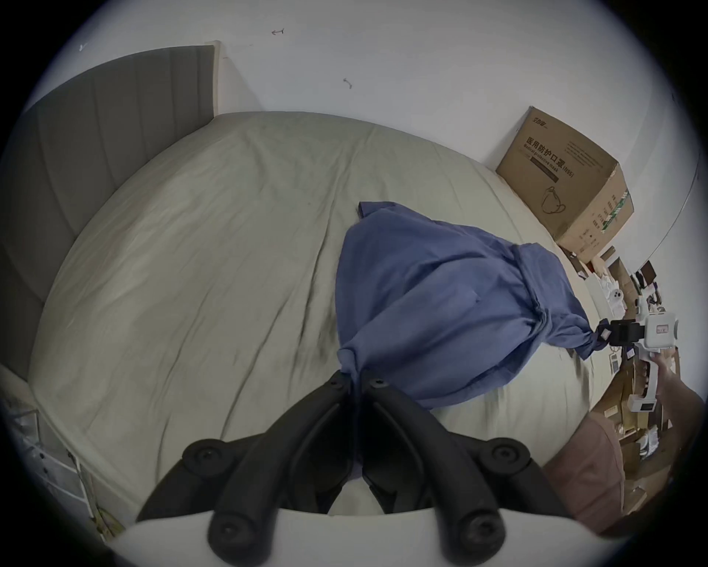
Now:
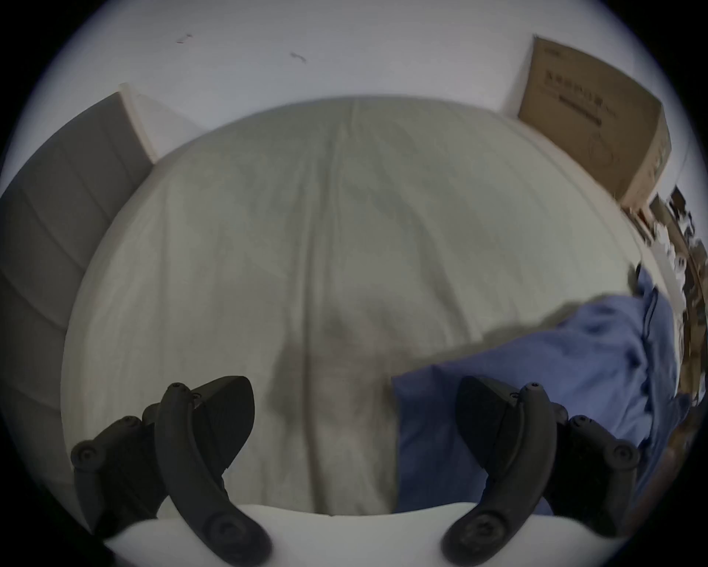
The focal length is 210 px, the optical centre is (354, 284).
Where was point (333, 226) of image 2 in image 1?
[350, 172]
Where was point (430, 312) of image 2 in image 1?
[379, 197]
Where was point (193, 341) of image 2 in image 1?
[287, 182]
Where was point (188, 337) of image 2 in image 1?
[283, 181]
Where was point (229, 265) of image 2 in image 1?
[306, 169]
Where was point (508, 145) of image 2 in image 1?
[459, 176]
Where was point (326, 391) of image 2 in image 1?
[340, 200]
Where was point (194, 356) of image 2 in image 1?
[286, 185]
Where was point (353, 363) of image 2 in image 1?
[351, 198]
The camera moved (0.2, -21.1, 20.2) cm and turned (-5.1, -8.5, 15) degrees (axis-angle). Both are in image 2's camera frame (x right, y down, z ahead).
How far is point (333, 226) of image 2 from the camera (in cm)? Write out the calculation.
Match in image 1: (350, 172)
Lens distortion: too large to triangulate
Depth ≈ 16.2 cm
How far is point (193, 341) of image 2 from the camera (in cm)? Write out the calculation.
Match in image 1: (287, 182)
Lens distortion: too large to triangulate
Depth ≈ 11.6 cm
